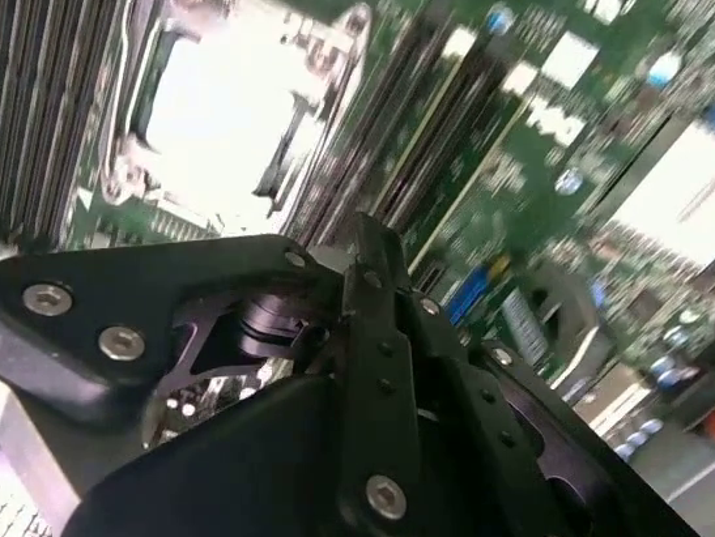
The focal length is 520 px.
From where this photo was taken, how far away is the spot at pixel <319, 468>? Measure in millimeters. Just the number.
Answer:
72
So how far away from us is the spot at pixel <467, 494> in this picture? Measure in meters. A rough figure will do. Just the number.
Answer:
0.08
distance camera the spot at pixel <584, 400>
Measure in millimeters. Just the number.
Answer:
231
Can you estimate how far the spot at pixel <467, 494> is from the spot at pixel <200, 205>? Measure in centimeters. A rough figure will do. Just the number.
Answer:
15
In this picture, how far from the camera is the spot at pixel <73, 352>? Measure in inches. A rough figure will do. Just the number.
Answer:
3
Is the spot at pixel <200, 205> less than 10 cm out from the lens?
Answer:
No.
